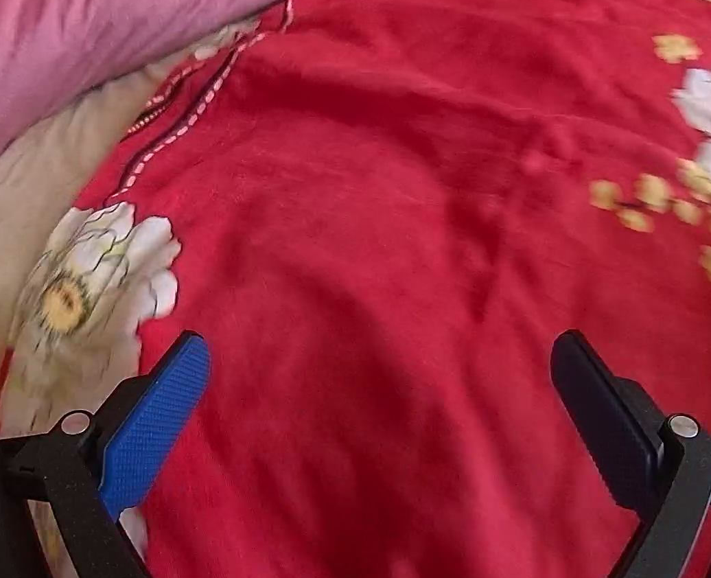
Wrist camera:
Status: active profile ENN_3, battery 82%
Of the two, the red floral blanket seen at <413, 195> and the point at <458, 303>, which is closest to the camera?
The point at <458, 303>.
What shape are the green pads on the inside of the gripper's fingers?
The pads aren't green; they are blue, long and narrow with rounded ends.
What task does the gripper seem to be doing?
The gripper seems to be approaching bedding with its jaws open, perhaps to grasp or straighten the fabric, though the exact task isn't clear.
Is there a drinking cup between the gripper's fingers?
No, there is no cup between the gripper's fingers.
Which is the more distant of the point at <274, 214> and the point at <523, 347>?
The point at <274, 214>.
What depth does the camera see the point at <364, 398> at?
14.3 centimetres.
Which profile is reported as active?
The active profile is ENN_3.
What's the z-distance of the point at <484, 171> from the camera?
19.4 centimetres.
